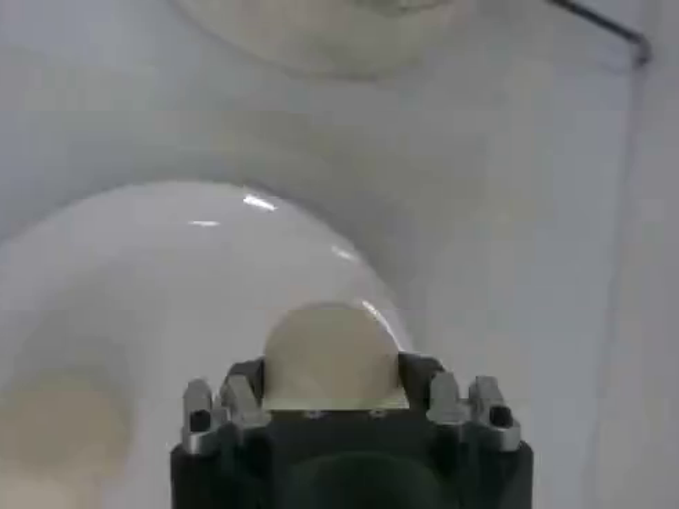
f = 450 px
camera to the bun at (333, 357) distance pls 19.0 cm
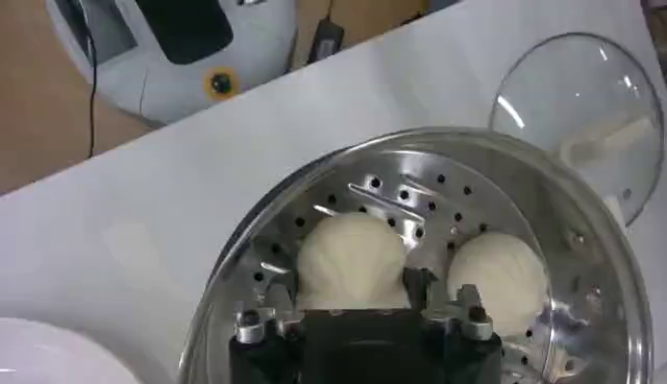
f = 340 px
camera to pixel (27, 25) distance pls 95.6 cm
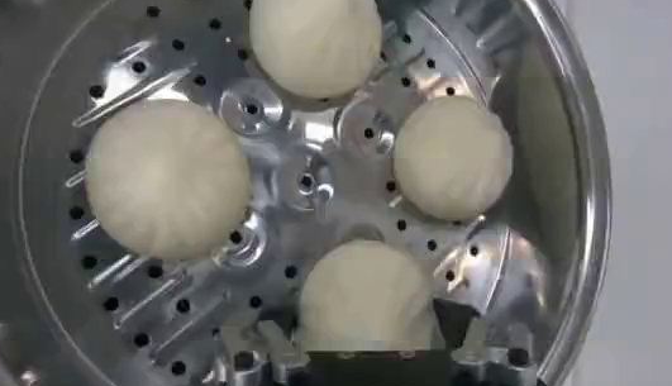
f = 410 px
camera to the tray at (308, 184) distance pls 24.1 cm
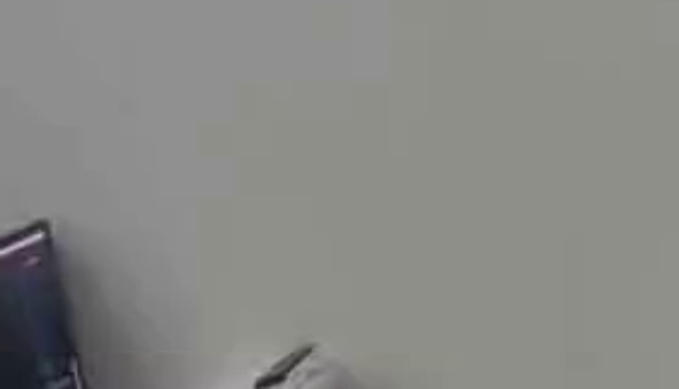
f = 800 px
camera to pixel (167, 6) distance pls 81.2 cm
